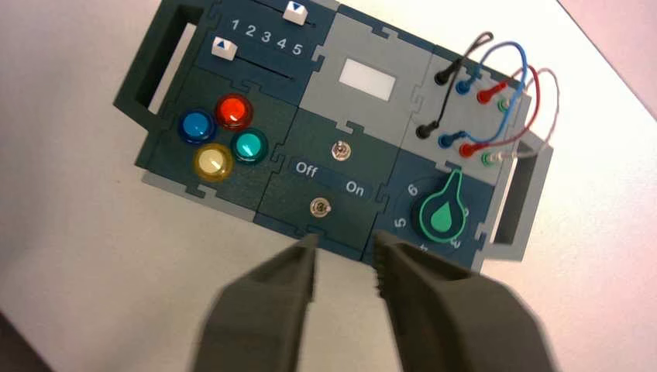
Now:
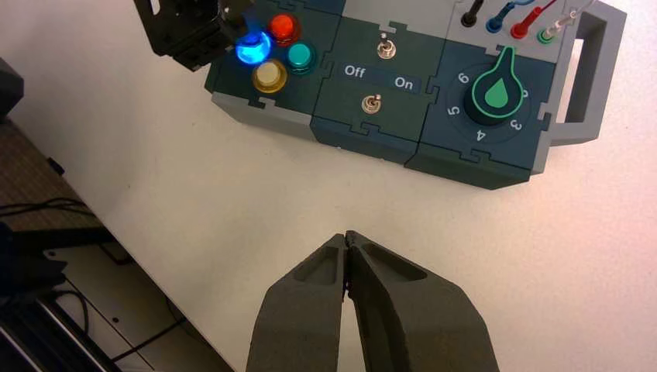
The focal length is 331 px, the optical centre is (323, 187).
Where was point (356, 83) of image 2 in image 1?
[307, 182]
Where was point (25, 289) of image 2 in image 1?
out of view
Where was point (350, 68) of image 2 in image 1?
[302, 165]
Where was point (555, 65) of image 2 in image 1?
[493, 188]
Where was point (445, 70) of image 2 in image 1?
[396, 180]
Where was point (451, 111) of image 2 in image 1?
[397, 223]
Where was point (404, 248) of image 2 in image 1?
[338, 335]
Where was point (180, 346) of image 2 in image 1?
out of view
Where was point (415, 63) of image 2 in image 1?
[368, 168]
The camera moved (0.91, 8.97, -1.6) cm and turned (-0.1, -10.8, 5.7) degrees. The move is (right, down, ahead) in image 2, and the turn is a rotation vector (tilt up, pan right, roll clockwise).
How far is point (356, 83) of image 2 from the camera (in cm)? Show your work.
Same point in image 1: (307, 182)
Lens distortion: small
Without the rotation = (307, 182) rotated by (0.1, 10.8, -5.7) degrees = (369, 180)
Shift in y = 180 - 83 = 97 px
Pixels from centre = 180 - 187 = -7 px
Depth = (focal length * move down - pixels from centre * move ahead) / shift = (331 * 8.97 - (-7) * (-1.6)) / 97 = (2969.07 - 11.2) / 97 = 2957.87 / 97 = 30.5 cm
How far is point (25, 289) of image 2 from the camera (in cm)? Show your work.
Same point in image 1: out of view, so can't triangulate
Estimated depth: about 37.2 cm
